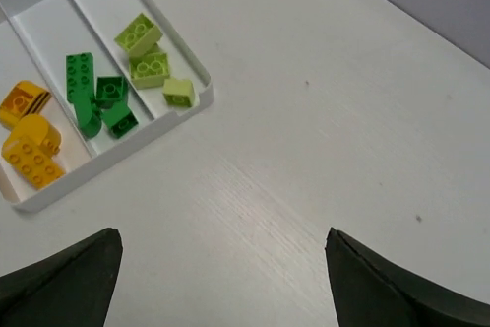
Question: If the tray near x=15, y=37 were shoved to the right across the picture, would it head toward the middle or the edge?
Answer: the middle

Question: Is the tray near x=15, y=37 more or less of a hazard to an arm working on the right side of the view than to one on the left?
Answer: less

